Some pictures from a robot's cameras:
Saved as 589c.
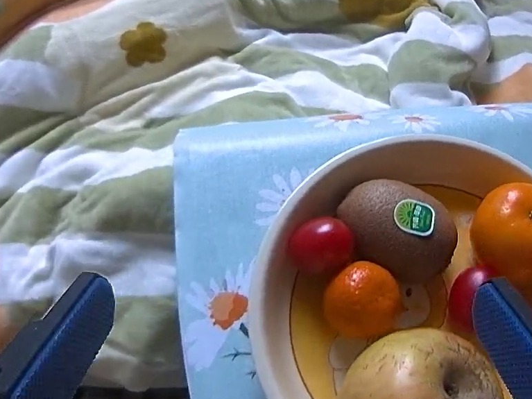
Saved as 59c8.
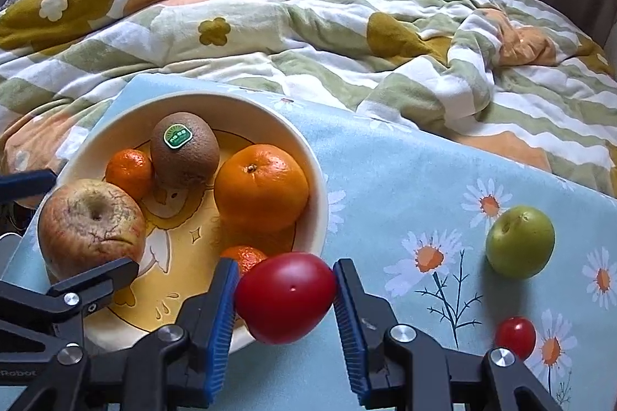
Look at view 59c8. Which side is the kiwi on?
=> left
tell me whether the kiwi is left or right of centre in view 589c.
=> right
